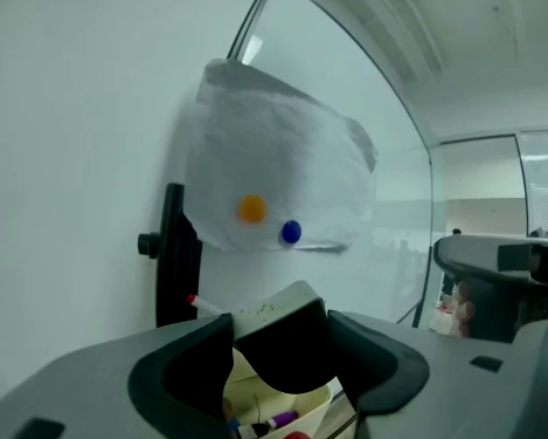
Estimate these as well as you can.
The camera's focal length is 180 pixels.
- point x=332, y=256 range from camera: 276 millimeters
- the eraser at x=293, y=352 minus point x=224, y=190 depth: -80 millimeters
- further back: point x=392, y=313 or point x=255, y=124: Point x=392, y=313
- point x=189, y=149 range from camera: 152 millimeters
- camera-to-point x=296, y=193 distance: 224 millimeters
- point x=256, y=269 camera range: 199 millimeters
